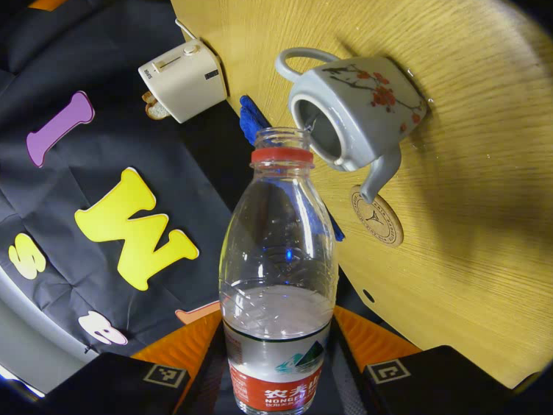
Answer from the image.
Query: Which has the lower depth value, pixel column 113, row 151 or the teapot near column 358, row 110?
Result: the teapot near column 358, row 110
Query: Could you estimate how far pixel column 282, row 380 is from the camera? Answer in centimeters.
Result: roughly 8.6 cm
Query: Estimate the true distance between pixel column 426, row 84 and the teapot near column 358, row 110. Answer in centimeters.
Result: roughly 7.6 cm
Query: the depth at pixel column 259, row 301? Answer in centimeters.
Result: roughly 8.8 cm
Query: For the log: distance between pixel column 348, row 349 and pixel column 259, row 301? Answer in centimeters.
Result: roughly 4.8 cm
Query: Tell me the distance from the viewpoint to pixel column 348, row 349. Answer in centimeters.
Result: roughly 8.0 cm
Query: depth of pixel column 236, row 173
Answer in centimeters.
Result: roughly 61.7 cm
